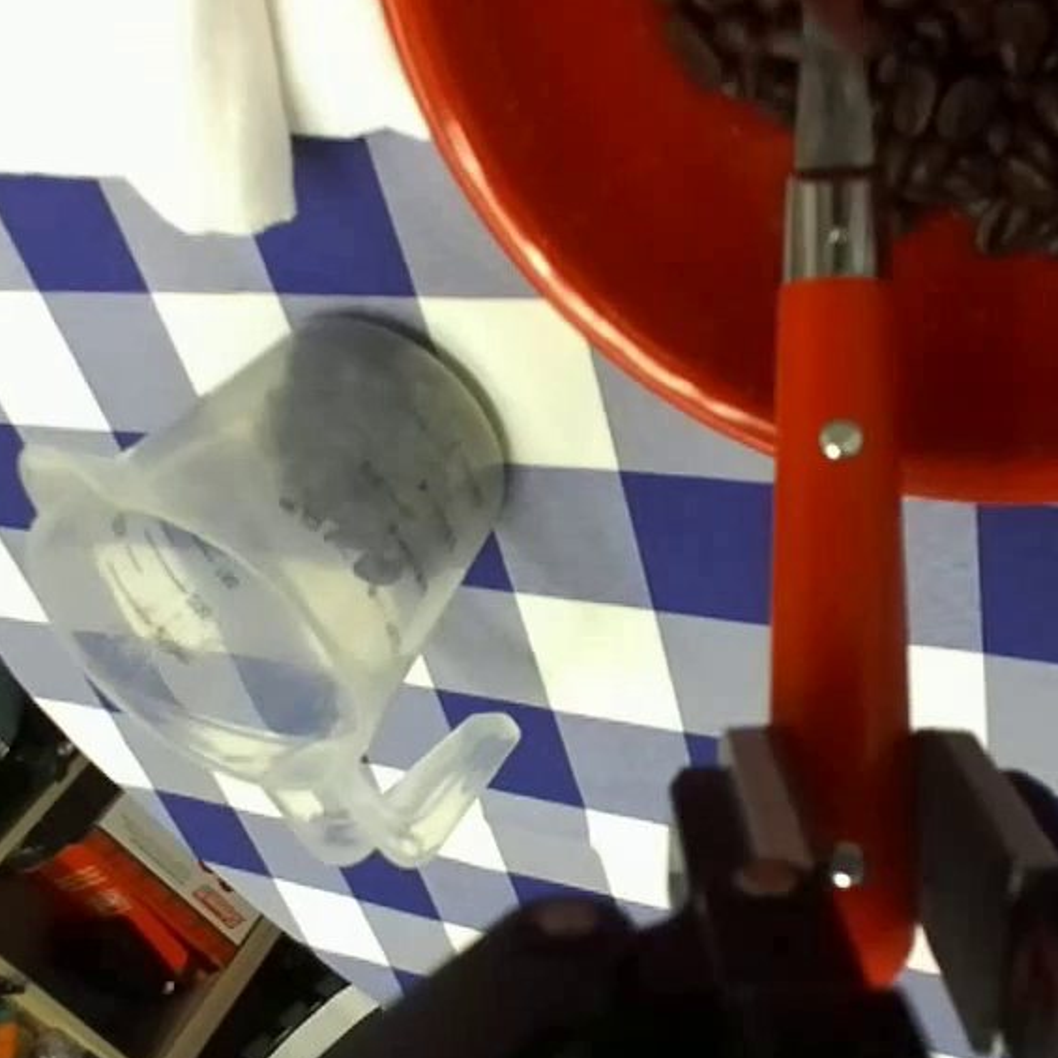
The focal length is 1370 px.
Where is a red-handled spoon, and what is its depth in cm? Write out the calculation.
Position in the image: (837, 557)
Edges: (776, 500), (901, 497)
Size in the image = √((901 − 776)² + (500 − 497)²) = 125 px
True size ≈ 1.5 cm
Depth = focal length × true size / size in the image = 1370 × 1.5 / 125 = 16.4 cm
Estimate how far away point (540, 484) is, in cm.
32.8
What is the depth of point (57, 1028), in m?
2.08
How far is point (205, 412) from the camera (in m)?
0.28
